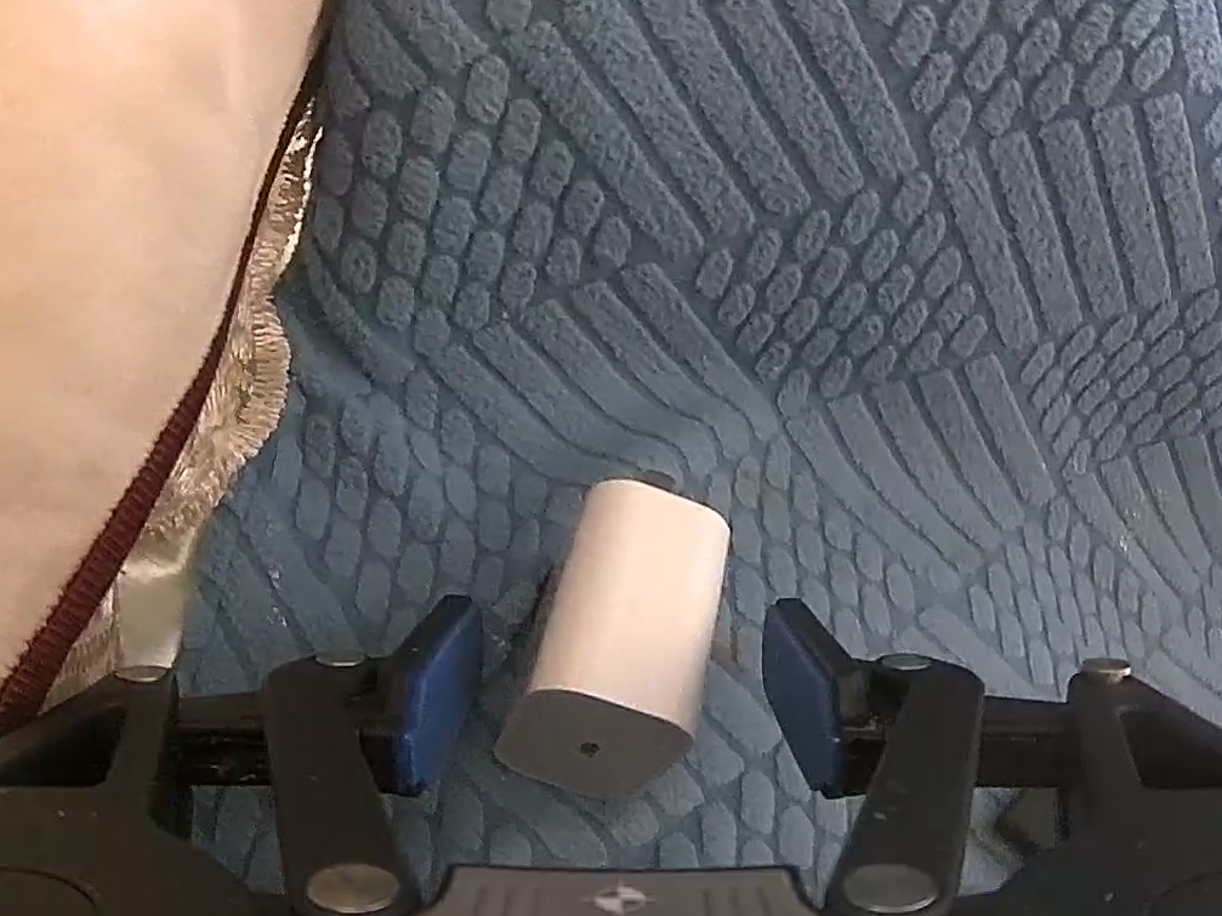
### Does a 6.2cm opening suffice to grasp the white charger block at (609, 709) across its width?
yep

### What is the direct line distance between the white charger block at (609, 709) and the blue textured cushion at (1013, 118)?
about 13.9cm

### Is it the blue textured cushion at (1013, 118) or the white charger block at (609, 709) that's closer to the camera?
the white charger block

